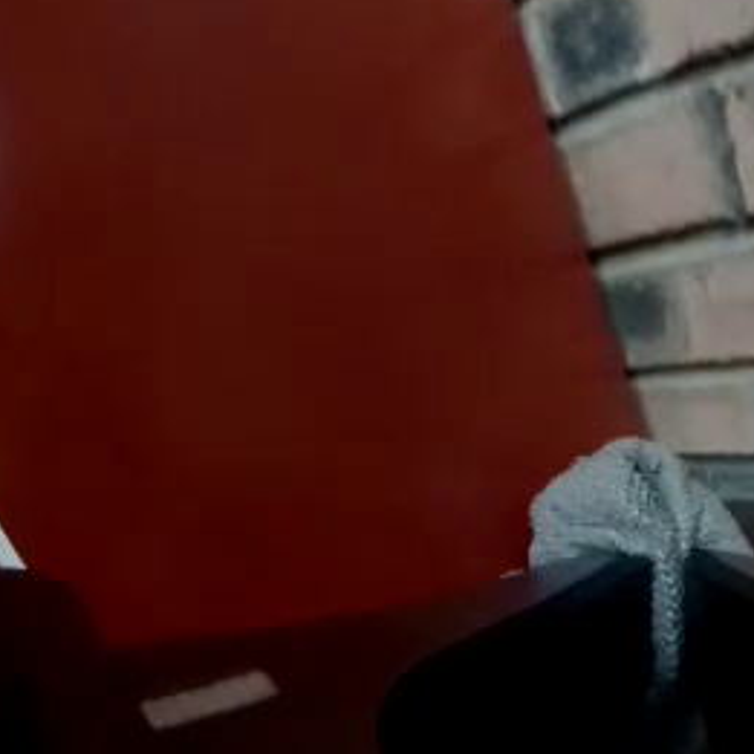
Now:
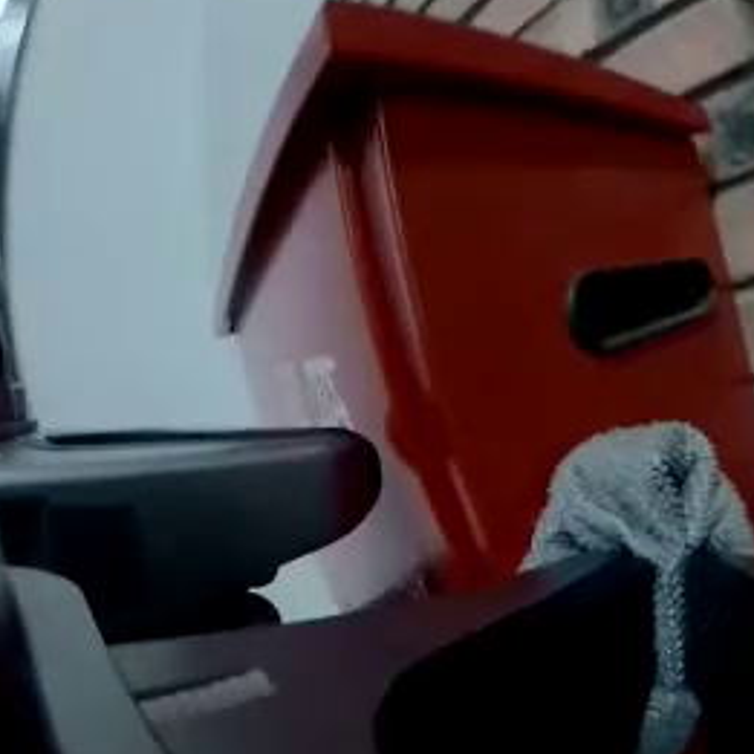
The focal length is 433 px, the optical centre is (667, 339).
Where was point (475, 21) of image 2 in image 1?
out of view
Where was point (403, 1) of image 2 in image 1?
out of view
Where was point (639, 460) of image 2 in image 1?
moved
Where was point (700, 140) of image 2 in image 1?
out of view
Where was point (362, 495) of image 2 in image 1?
moved
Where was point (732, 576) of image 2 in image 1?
on the gripper
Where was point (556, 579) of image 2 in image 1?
on the gripper
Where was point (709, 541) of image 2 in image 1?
on the gripper
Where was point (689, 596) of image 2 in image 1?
on the gripper
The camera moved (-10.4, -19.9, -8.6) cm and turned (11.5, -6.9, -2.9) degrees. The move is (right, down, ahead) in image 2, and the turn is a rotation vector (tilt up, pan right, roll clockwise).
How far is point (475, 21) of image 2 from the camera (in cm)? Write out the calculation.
In image 1: out of view, so can't triangulate
Estimated depth ≈ 31.5 cm
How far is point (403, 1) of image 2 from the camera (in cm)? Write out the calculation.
In image 1: out of view, so can't triangulate
Estimated depth ≈ 36.4 cm
